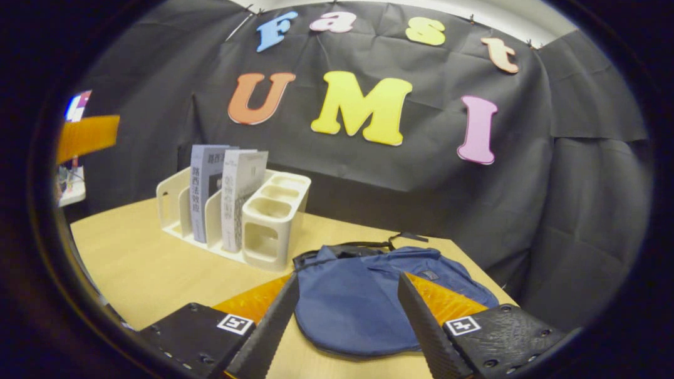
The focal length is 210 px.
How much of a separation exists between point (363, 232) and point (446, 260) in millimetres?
331

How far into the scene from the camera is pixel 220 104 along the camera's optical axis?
33.15 inches

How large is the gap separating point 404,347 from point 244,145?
0.94 meters

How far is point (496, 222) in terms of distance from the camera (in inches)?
25.45

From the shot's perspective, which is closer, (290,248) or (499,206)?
(290,248)

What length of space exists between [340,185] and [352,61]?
61.0cm

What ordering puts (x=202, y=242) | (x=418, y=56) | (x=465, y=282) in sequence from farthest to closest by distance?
(x=418, y=56) > (x=202, y=242) > (x=465, y=282)

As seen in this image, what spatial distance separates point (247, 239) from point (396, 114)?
681mm

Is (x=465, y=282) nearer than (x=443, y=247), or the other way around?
(x=465, y=282)

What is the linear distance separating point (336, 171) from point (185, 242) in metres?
0.58

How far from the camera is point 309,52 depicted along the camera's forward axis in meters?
0.76

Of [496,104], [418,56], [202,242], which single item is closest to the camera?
[202,242]

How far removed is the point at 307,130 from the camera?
787 mm

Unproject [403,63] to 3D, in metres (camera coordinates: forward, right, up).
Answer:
(0.688, 0.269, 0.614)

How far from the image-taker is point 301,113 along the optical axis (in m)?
0.79

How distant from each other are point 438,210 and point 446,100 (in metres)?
0.50

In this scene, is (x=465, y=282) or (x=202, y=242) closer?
(x=465, y=282)

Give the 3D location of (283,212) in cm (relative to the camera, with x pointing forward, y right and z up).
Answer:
(43.5, -11.7, -5.4)

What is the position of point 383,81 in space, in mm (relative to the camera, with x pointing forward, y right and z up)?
(705, 179, 497)

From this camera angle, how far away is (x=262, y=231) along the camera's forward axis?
1.247 feet

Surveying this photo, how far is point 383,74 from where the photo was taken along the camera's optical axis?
70.5cm

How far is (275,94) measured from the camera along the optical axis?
803 mm

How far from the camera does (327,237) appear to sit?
24.38 inches
